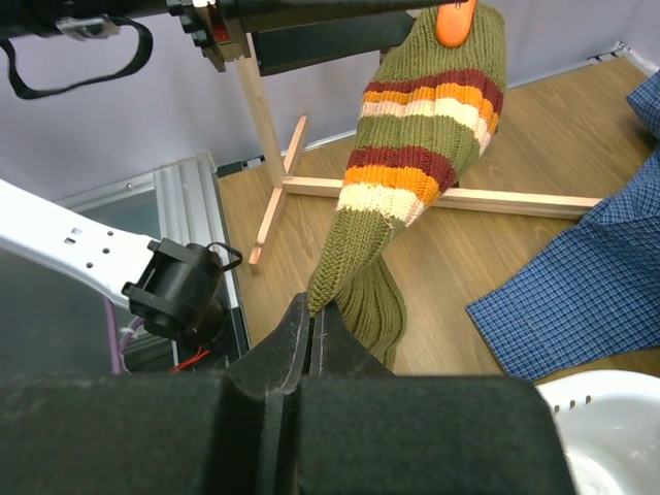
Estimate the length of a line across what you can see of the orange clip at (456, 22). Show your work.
True span ≈ 1.3 cm
Edge pixels: (438, 20), (470, 24)
Apparent span = √((470 − 438)² + (24 − 20)²) = 32 px
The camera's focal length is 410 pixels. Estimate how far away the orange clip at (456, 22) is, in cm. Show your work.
Distance from the camera = focal length × true span ÷ apparent span = 410 × 1.3 ÷ 32 = 16.7 cm
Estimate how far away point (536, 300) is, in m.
0.47
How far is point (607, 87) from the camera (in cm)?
64.0
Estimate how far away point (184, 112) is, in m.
0.58
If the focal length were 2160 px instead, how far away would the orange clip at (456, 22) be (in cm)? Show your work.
Distance from the camera = focal length × true span ÷ apparent span = 2160 × 1.3 ÷ 32 = 87.8 cm
